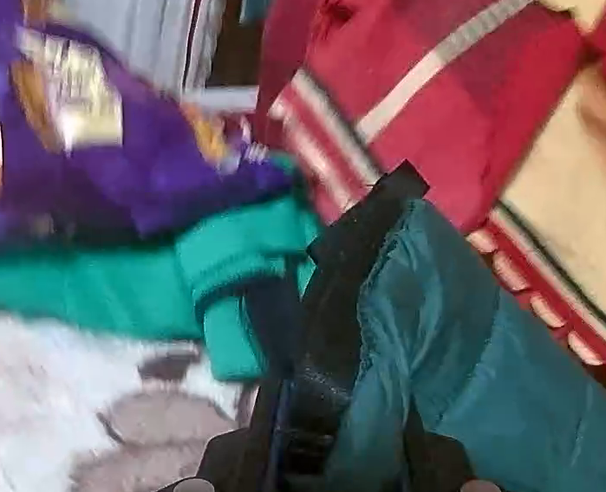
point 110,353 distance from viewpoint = 9.4 in.
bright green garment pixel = 80,281
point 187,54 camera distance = 42.5 in.
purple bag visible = Yes.
